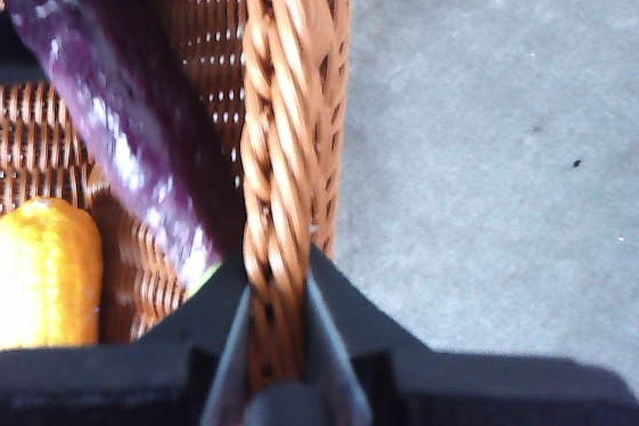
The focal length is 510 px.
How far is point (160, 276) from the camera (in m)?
0.21
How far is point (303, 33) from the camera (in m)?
0.11
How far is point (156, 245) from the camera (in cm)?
21.4
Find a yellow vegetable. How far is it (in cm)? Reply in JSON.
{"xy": [42, 250], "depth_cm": 20.9}
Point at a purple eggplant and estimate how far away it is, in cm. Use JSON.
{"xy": [93, 33], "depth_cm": 17.3}
